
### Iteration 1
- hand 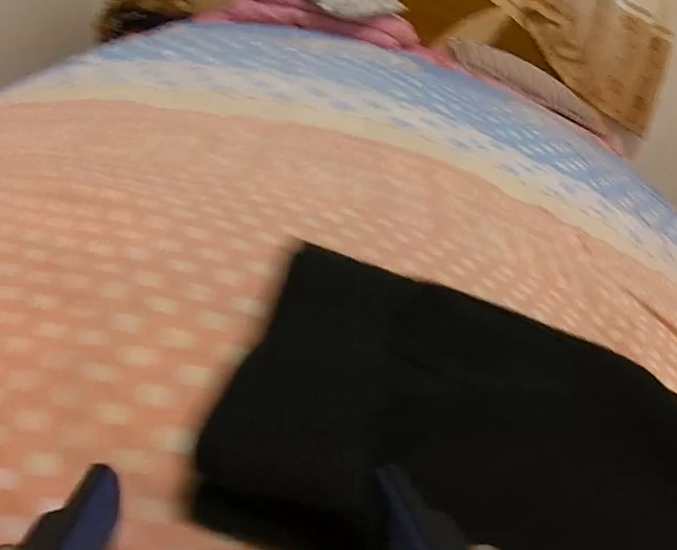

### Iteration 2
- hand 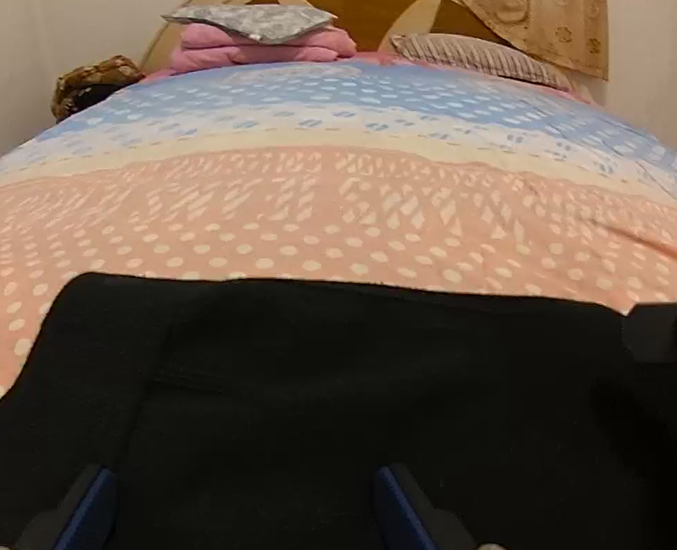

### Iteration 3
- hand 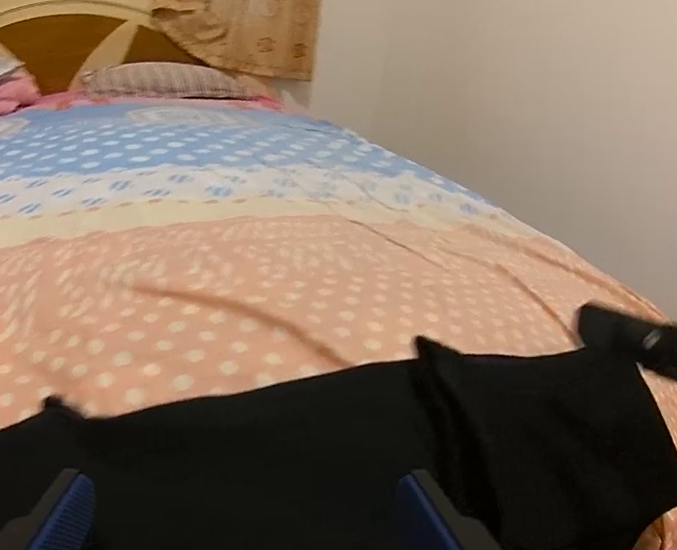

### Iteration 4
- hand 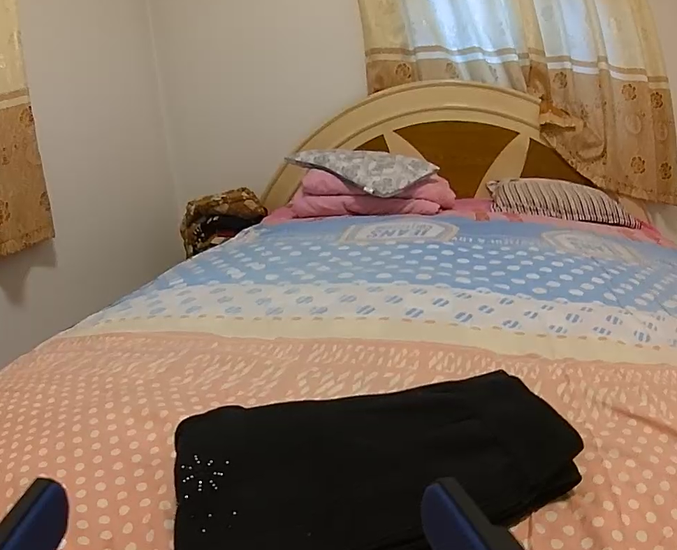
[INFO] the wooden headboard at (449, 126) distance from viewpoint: 176 centimeters.
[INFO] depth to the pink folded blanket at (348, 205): 148 centimeters.
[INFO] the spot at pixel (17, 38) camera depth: 105 centimeters.
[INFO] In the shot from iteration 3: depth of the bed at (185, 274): 29 centimeters.
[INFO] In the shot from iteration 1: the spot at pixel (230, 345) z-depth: 17 centimeters.
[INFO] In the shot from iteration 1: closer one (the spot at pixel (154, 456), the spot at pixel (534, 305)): The spot at pixel (154, 456).
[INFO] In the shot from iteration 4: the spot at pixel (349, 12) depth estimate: 175 centimeters.
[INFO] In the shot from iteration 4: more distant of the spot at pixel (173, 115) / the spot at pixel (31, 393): The spot at pixel (173, 115).
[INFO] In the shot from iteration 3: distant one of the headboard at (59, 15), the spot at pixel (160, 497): The headboard at (59, 15).
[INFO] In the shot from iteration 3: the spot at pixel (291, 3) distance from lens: 164 centimeters.
